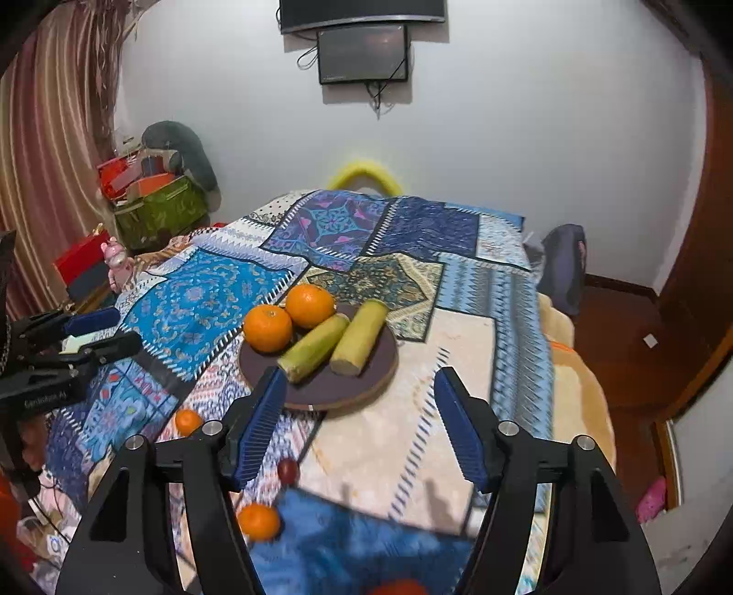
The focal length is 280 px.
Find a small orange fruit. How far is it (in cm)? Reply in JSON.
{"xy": [268, 325], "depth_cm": 32.9}
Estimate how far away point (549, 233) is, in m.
1.180
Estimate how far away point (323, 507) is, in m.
0.207
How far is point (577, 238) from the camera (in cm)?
102.7
